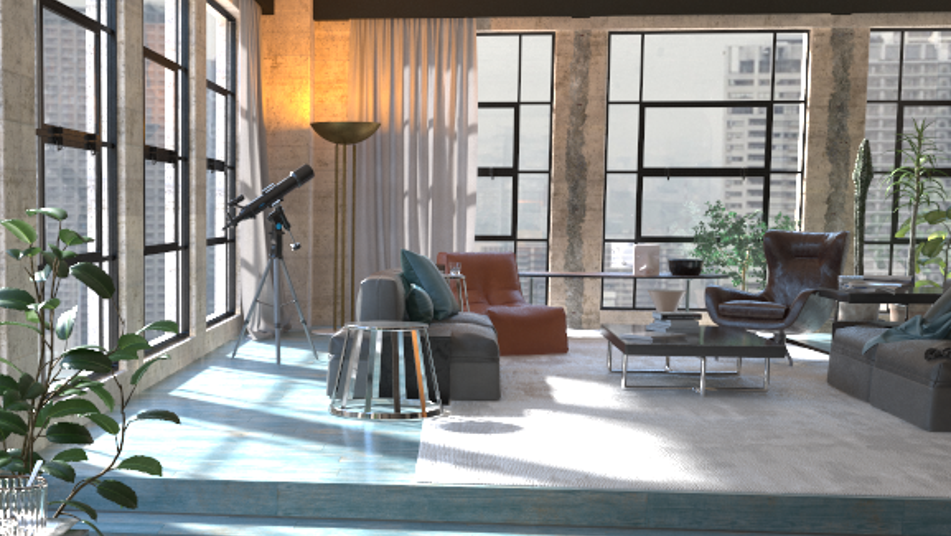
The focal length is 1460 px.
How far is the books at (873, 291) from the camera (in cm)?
950.0
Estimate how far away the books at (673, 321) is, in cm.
938.9
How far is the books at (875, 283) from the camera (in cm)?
942.4
